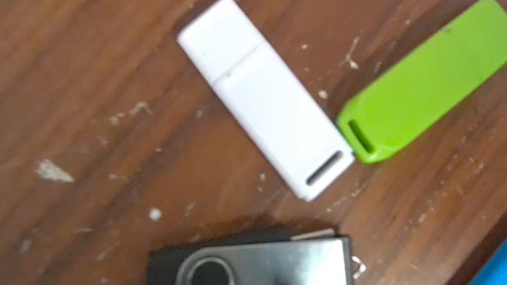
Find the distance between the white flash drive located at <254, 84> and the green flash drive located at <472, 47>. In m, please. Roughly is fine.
0.06
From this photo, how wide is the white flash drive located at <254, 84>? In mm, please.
19
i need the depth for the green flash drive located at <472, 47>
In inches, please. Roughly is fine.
5
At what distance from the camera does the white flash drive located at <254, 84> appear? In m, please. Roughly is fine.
0.12
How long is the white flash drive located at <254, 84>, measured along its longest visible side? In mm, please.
54
